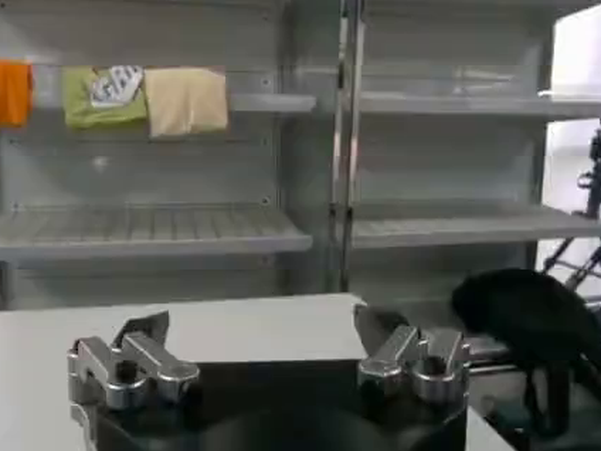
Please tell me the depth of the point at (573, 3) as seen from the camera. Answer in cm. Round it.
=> Roughly 150 cm.
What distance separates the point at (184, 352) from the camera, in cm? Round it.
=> Roughly 52 cm.
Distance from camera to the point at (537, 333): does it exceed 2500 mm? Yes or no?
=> No.
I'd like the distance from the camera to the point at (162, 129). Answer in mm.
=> Roughly 1065 mm.
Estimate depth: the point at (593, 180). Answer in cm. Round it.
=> Roughly 191 cm.
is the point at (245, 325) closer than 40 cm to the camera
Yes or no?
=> No.
